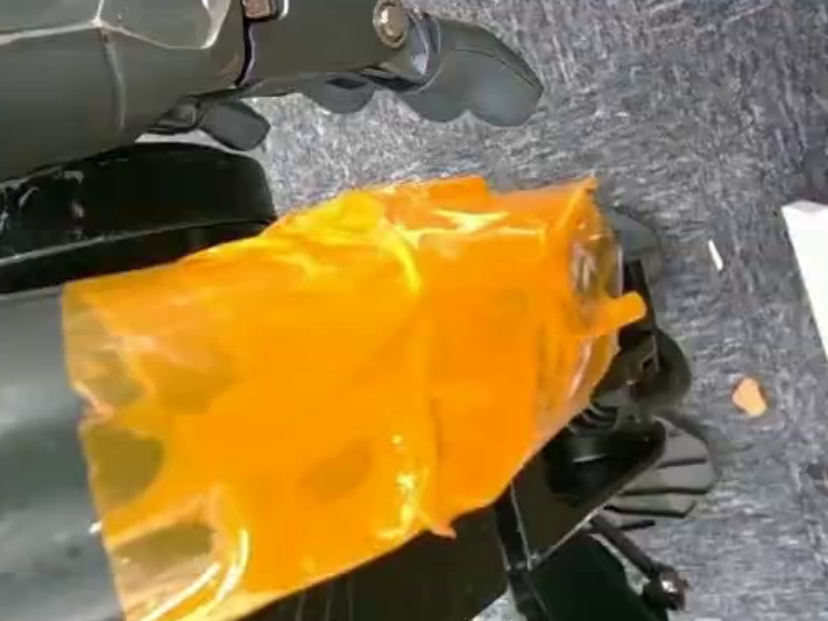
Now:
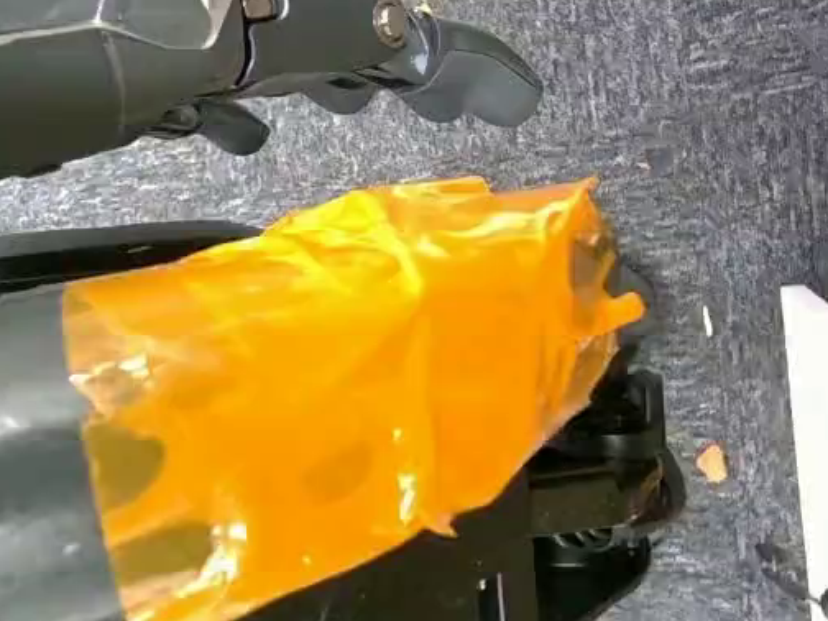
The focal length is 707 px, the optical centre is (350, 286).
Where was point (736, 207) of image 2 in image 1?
[722, 137]
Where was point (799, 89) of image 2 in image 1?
[759, 10]
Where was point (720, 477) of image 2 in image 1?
[760, 410]
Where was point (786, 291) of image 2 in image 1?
[788, 210]
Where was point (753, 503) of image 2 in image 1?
[798, 430]
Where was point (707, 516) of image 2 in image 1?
[754, 452]
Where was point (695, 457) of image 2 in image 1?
[730, 394]
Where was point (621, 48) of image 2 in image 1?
[580, 6]
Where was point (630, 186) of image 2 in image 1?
[613, 137]
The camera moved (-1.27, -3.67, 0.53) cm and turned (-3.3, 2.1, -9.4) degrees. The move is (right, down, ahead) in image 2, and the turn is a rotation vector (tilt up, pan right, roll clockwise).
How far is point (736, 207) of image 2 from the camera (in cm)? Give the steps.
In image 1: (722, 137)
Lens distortion: small
Without the rotation = (722, 137) rotated by (3.3, -2.1, 9.4) degrees = (716, 158)
Disparity in y = 158 − 207 = -49 px
Pixels from centre = 158 − 286 = -128 px
Depth = (focal length × move down − pixels from centre × move ahead) ÷ disparity = (707 × (-3.67) − (-128) × 0.53) ÷ (-49) = (-2594.69 − (-67.84)) ÷ (-49) = -2526.85 ÷ (-49) = 51.6 cm
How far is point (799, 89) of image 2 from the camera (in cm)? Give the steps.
In image 1: (759, 10)
Lens distortion: small
Without the rotation = (759, 10) rotated by (3.3, -2.1, 9.4) degrees = (776, 38)
Disparity in y = 38 − 89 = -51 px
Pixels from centre = 38 − 286 = -248 px
Depth = (focal length × move down − pixels from centre × move ahead) ÷ disparity = (707 × (-3.67) − (-248) × 0.53) ÷ (-51) = (-2594.69 − (-131.44)) ÷ (-51) = -2463.25 ÷ (-51) = 48.3 cm
